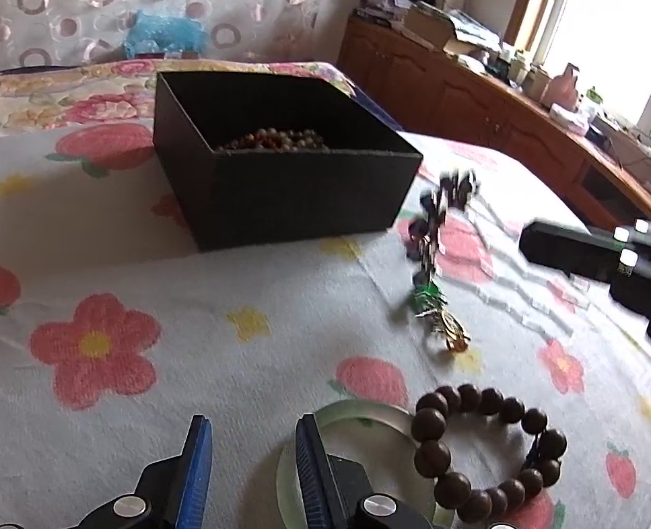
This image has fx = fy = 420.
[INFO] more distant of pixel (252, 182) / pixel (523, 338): pixel (523, 338)
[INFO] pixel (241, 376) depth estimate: 6 in
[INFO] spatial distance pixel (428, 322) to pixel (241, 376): 4 in
